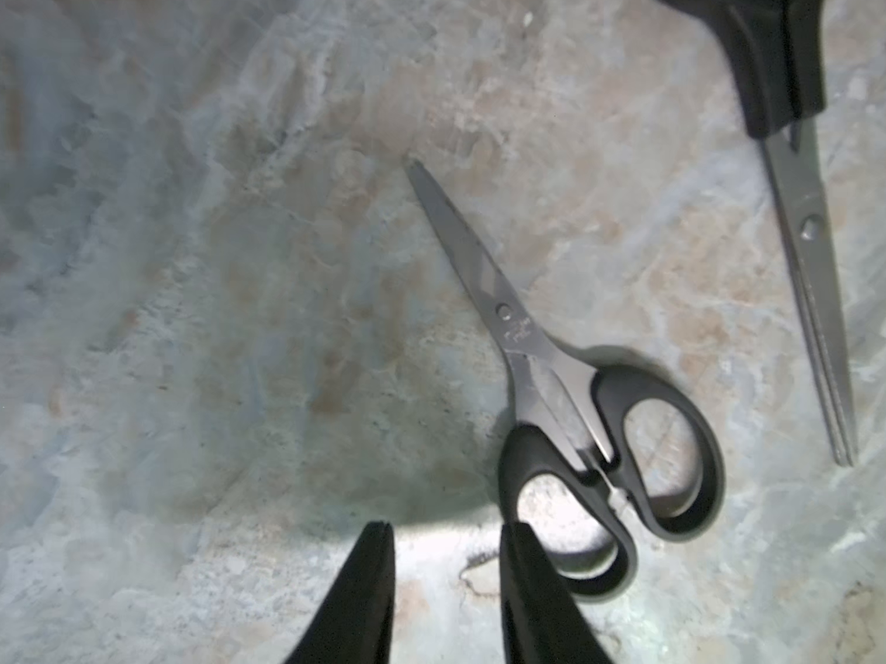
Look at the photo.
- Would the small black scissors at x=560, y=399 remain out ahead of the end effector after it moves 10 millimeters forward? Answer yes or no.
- yes
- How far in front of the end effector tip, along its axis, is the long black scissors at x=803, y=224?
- 4.0 centimeters ahead.
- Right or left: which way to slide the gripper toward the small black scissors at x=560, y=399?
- Should be right.
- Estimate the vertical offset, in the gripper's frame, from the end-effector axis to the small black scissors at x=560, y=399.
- Shift 2.2 centimeters up.
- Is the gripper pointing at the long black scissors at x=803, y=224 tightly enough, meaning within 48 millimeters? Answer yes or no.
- no
